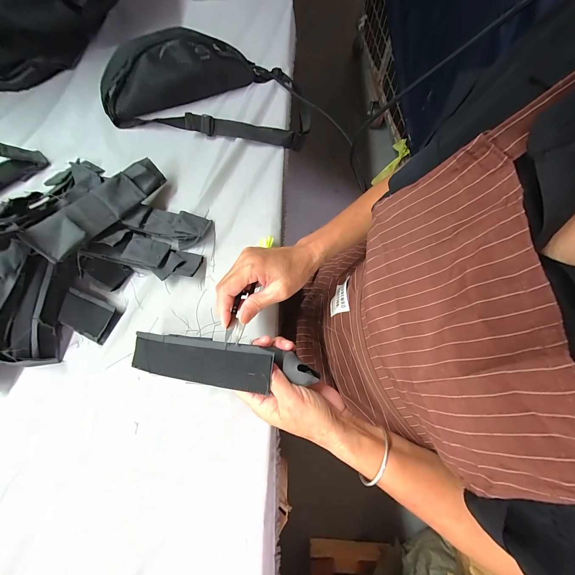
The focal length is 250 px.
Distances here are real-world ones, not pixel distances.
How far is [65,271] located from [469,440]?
18.90 inches

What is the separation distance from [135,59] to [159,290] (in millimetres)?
400

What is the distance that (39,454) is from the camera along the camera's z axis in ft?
0.987

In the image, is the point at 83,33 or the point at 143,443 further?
the point at 83,33

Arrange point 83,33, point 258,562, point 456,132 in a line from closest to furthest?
point 456,132
point 258,562
point 83,33

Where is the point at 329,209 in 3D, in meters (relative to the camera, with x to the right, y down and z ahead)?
(0.241, -0.447, 1.429)

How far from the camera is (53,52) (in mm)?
468

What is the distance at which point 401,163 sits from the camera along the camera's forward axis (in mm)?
1035

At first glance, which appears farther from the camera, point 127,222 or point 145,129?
point 145,129

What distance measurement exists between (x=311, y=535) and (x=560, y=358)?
1.116 meters

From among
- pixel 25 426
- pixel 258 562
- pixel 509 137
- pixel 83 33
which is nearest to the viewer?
pixel 509 137

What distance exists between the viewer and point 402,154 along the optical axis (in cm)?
100.1

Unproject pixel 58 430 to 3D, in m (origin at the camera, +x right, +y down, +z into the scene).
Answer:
(-0.287, 0.179, 0.310)

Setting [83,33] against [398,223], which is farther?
[83,33]

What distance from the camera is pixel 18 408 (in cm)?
31.7

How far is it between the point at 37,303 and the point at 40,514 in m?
0.240

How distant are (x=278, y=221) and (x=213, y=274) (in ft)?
0.452

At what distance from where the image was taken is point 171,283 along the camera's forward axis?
367 mm

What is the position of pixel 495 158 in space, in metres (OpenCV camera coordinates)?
(0.139, -0.086, 0.166)

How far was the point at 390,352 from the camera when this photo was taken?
0.232 metres

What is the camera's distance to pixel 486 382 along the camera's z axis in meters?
0.148

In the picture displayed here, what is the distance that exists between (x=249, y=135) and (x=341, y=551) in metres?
1.229

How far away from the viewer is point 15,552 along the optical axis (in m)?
0.264
